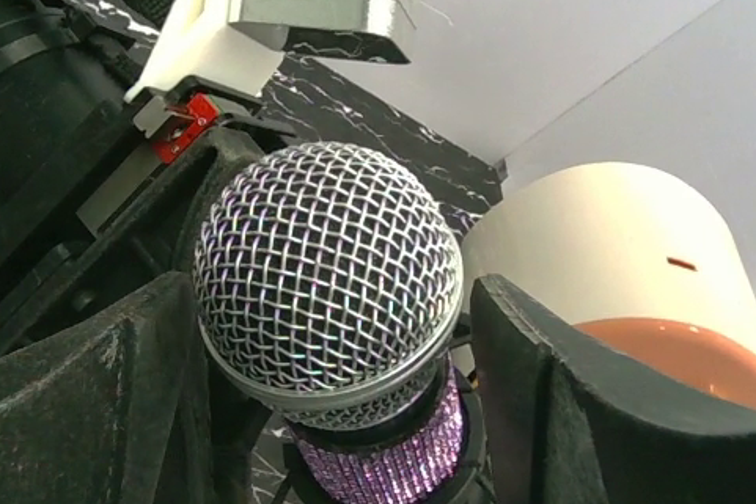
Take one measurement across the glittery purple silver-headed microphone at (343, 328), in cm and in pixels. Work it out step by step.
Real size: about 4.2 cm
Endpoints: (209, 348), (457, 312)
Size in pixels = sqrt((457 - 209)^2 + (348 - 312)^2) = 251 px
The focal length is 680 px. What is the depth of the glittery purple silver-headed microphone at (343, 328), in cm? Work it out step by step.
Distance = focal length * real size / size in pixels = 680 * 4.2 / 251 = 11.4 cm
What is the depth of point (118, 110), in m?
0.16
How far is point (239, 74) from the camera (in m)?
0.18
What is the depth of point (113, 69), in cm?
19.9
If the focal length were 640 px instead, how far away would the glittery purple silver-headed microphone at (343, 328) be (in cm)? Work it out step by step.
Distance = focal length * real size / size in pixels = 640 * 4.2 / 251 = 10.7 cm
